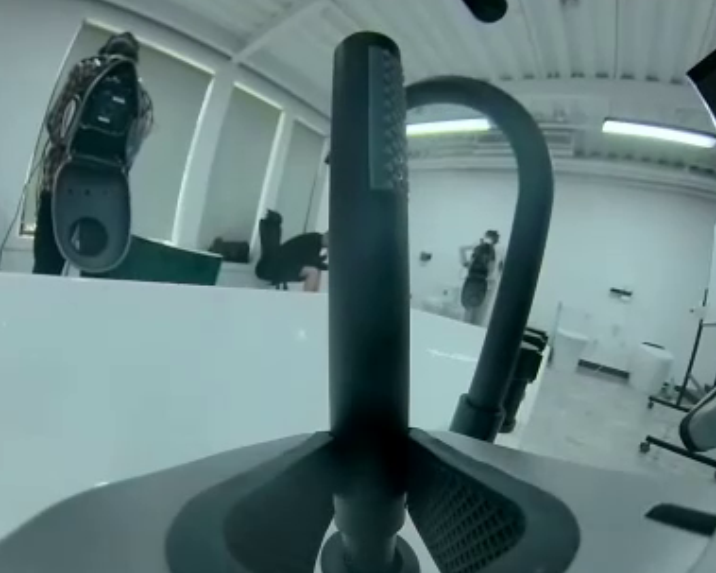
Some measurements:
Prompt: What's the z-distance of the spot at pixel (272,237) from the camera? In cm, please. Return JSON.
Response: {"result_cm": 325}

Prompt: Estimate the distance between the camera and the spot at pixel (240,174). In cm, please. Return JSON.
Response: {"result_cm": 313}

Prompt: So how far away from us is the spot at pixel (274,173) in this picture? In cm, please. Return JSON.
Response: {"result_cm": 340}

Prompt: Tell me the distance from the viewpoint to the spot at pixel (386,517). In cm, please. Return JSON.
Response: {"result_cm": 9}

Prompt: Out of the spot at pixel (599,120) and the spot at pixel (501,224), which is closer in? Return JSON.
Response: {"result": "spot at pixel (599,120)"}

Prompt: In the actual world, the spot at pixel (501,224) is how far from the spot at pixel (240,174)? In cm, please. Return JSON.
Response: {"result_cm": 351}

